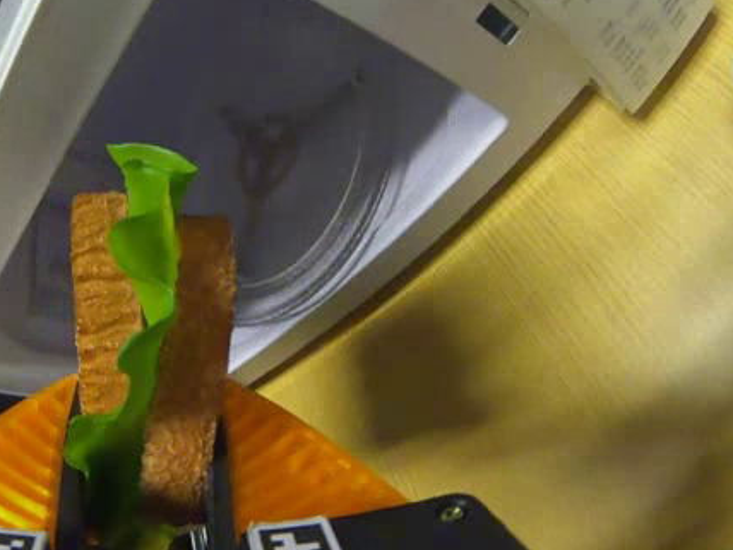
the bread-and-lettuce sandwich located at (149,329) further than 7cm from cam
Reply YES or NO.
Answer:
YES.
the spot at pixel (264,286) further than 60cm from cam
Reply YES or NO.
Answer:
NO.
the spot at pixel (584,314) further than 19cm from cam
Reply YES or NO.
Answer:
YES.
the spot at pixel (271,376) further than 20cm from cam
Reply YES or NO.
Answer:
YES.
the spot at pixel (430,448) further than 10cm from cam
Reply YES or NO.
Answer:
YES.
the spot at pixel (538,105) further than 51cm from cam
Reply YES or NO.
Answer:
NO.
